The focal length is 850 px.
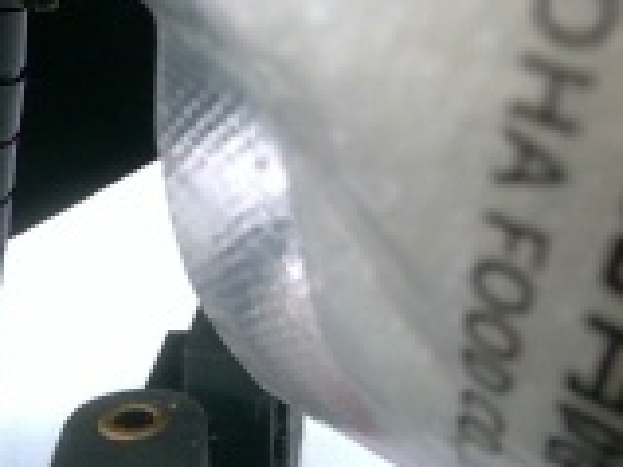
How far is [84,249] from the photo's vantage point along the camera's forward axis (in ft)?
1.109

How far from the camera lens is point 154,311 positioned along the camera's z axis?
0.301 meters

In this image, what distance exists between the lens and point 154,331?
0.295 m

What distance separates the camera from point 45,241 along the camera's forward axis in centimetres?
35.0
